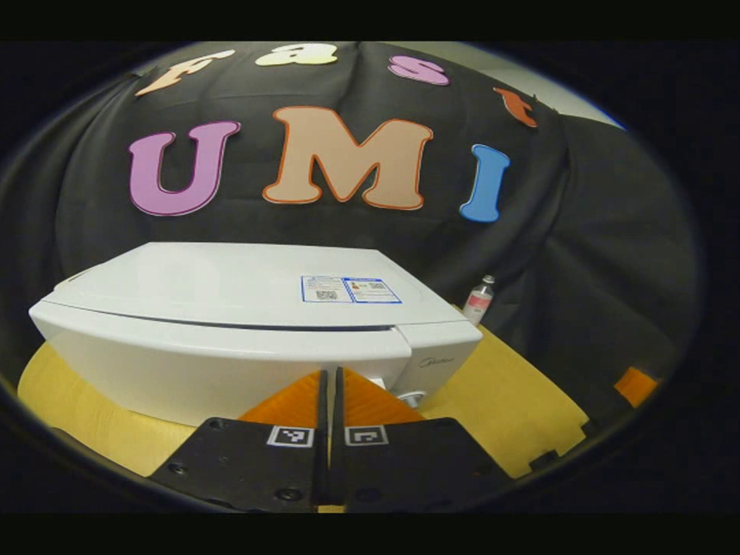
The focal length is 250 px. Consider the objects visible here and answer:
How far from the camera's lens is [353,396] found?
0.353ft

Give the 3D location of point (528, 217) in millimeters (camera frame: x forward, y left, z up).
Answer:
(570, -454, 187)

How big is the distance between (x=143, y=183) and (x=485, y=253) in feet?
2.964

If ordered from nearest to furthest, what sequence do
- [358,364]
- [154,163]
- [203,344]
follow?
[203,344] < [358,364] < [154,163]

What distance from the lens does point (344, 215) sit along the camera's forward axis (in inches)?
19.92

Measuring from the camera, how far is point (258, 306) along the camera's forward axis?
0.163 metres

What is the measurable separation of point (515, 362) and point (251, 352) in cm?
59.2

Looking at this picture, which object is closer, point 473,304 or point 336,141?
point 336,141

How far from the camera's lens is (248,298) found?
17.0 cm

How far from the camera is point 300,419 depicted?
0.275 ft

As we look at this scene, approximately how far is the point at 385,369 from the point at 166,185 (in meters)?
0.580

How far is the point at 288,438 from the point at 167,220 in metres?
0.580

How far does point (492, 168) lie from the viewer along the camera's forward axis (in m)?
0.537

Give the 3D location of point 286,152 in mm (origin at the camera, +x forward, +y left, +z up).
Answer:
(405, 154, 283)

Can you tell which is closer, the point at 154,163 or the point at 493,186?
the point at 154,163

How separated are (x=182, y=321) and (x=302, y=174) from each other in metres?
0.410

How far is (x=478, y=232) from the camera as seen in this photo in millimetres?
626

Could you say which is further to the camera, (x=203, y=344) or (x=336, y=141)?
(x=336, y=141)

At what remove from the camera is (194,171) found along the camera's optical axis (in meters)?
0.370

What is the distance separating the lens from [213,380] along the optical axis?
12.0cm

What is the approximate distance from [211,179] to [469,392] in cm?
69.2

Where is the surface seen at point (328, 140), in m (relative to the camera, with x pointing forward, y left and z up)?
(0.416, 0.070, 0.311)

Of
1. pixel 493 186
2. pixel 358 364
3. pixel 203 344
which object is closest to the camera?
pixel 203 344
